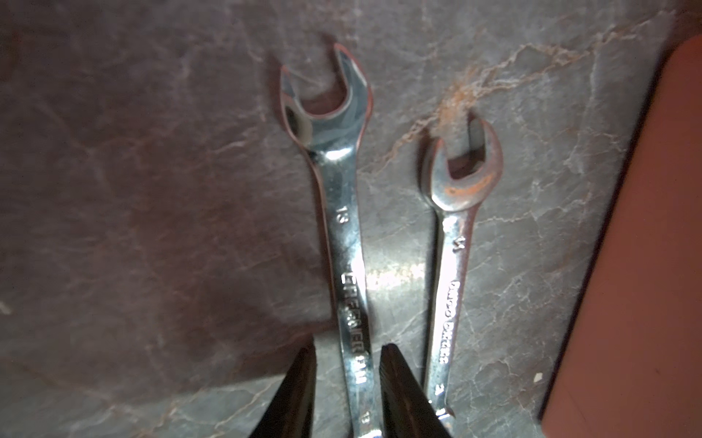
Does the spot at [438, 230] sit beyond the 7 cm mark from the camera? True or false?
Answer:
True
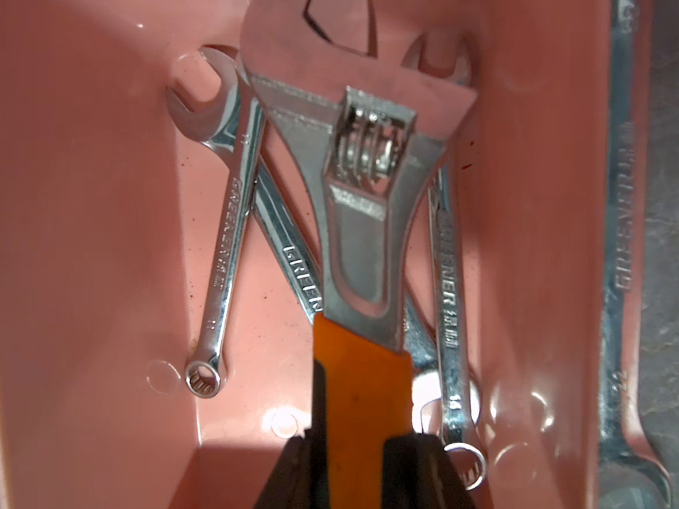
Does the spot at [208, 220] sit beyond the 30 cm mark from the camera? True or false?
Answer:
False
